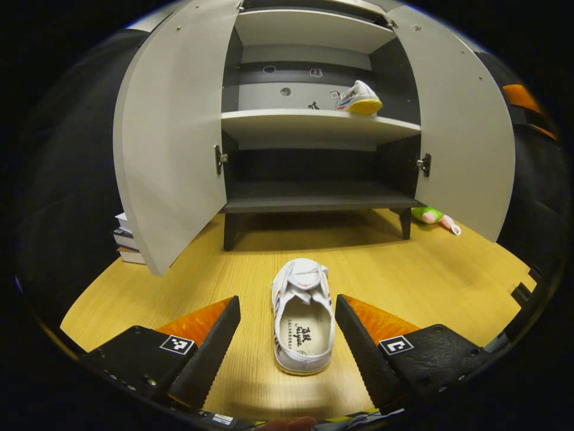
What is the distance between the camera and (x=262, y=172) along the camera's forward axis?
23.59 inches

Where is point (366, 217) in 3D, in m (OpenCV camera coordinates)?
(0.254, 0.007, 0.571)

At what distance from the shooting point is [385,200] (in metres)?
0.39

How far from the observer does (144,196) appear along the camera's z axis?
0.450ft

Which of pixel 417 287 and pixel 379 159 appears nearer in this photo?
pixel 417 287

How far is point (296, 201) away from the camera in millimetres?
387

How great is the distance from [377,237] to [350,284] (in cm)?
20.5

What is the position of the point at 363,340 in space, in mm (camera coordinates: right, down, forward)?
(41, 77, 76)

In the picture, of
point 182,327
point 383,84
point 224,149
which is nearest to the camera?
point 182,327

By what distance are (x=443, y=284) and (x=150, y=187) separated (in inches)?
19.05

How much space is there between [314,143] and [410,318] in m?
0.57

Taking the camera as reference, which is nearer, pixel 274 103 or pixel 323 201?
pixel 323 201

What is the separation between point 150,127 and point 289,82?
0.56 m

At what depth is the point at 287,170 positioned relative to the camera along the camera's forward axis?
0.60 metres

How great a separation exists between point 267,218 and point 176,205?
15.72 inches

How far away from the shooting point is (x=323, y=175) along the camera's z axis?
0.61m

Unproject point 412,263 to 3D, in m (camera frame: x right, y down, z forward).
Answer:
(0.270, 0.116, 0.336)

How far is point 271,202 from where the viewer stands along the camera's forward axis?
0.38m

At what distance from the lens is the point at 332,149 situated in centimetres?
57.3

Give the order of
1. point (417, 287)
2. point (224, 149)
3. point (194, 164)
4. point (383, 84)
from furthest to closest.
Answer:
point (383, 84)
point (224, 149)
point (417, 287)
point (194, 164)

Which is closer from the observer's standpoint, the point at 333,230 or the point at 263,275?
the point at 263,275

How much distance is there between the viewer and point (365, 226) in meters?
0.51

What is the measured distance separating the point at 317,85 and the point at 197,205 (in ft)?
1.93
